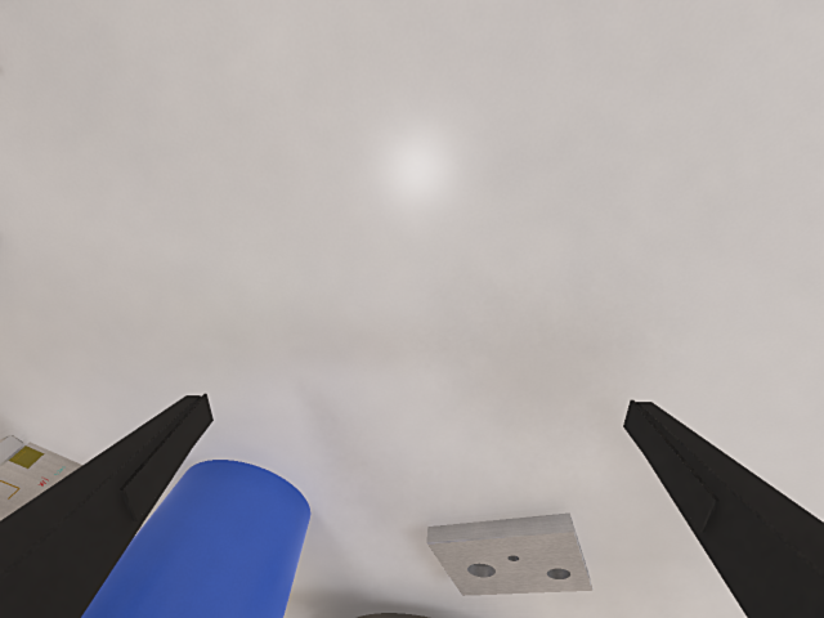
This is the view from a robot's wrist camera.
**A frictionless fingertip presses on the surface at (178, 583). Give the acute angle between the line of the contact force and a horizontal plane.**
3°.

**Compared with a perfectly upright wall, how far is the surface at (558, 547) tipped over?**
90°.

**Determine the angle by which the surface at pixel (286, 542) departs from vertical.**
4°.

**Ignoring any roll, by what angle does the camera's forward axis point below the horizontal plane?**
57°.

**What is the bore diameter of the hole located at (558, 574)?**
0.01 m.

